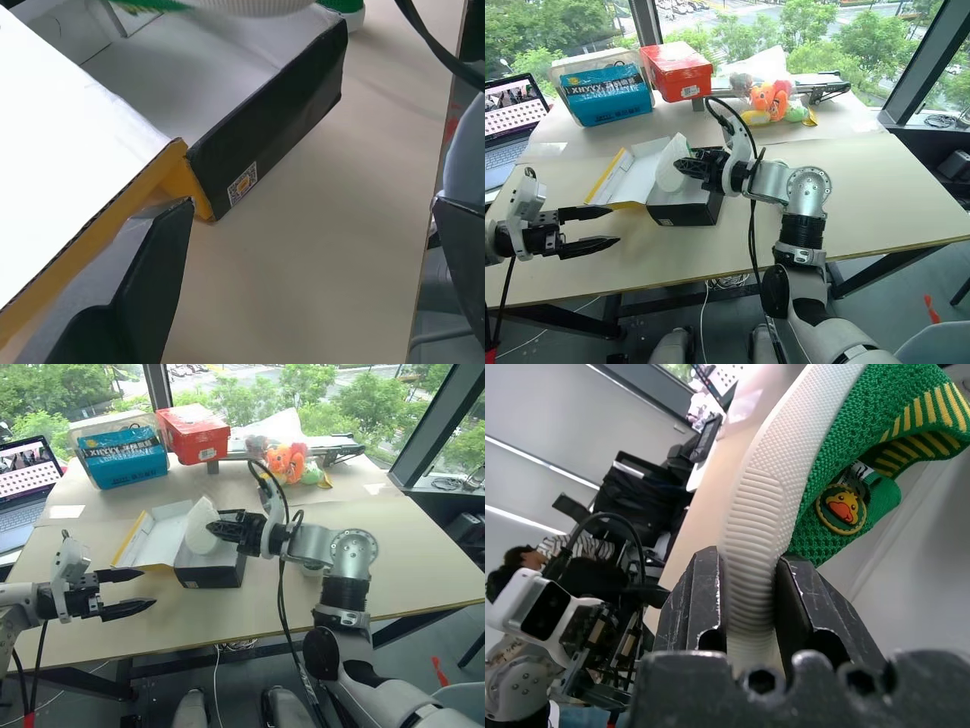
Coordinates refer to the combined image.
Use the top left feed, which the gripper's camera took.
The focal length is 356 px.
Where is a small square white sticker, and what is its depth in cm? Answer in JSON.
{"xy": [242, 183], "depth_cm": 20.0}
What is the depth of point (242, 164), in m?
0.188
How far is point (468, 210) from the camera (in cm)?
8.7
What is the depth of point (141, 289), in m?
0.066
